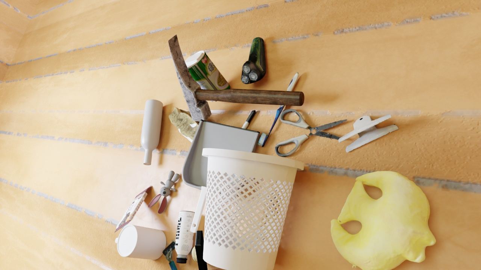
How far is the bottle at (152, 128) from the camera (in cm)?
100.6
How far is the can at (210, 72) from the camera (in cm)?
87.7
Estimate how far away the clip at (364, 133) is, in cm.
63.7
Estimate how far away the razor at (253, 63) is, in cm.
85.1
